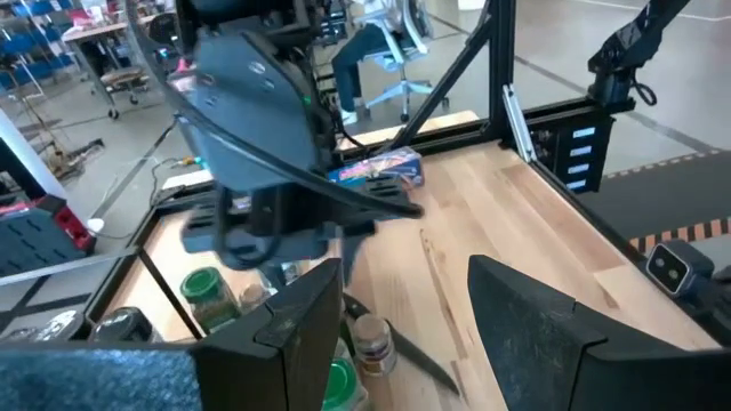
Along the approach axis, how far is the dark-handled knife ahead of the jaws?
(A) 103 millimeters
(B) 223 millimeters
Answer: (B) 223 millimeters
How far to the side of the end effector does the dark-handled knife lie?
(A) right 37 millimeters
(B) left 37 millimeters
Answer: (A) right 37 millimeters
